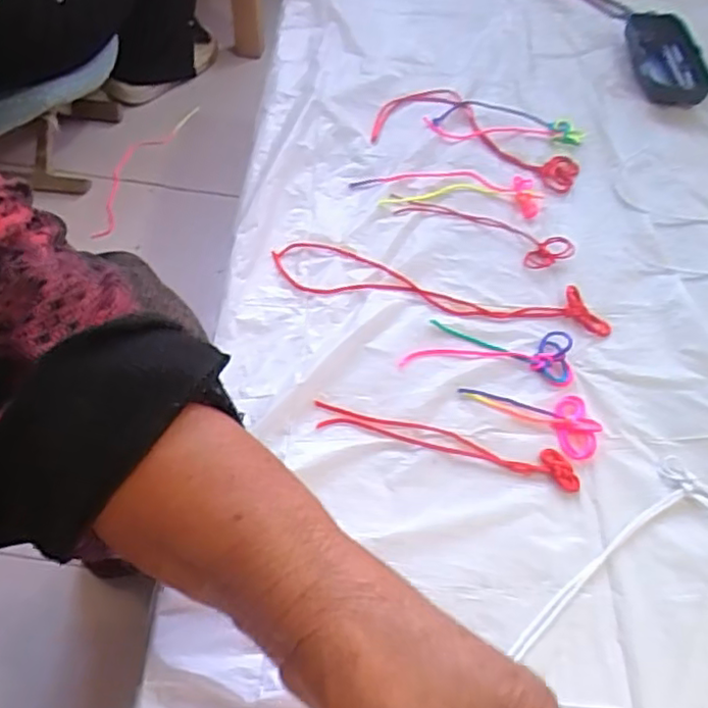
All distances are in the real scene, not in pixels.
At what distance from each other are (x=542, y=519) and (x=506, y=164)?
0.293 metres

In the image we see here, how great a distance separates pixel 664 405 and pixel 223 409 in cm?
27.4

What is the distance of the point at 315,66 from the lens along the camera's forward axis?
1.843 feet

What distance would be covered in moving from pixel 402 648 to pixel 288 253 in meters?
0.307

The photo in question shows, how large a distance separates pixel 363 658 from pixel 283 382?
211 millimetres

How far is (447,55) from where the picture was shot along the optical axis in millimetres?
613

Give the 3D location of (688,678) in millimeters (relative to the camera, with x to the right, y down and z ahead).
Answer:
(156, 152, 305)

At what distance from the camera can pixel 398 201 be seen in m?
0.481

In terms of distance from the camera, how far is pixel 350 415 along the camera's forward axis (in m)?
0.374

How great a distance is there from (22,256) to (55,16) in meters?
0.769

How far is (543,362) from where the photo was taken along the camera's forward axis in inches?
15.85

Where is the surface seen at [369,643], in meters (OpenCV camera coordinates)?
(0.004, 0.082, 0.185)

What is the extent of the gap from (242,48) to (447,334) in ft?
3.609

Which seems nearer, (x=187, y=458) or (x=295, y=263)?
(x=187, y=458)

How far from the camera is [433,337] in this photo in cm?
41.1

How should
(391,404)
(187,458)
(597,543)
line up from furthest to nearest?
(391,404) > (597,543) > (187,458)

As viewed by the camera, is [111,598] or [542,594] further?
[111,598]

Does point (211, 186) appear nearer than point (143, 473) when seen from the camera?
No

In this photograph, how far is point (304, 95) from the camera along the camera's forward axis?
539 mm

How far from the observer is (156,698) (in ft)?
0.941

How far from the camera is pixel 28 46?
2.754ft

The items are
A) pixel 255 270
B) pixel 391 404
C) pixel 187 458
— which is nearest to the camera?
pixel 187 458

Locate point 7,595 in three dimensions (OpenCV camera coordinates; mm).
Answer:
(-376, 262, 707)
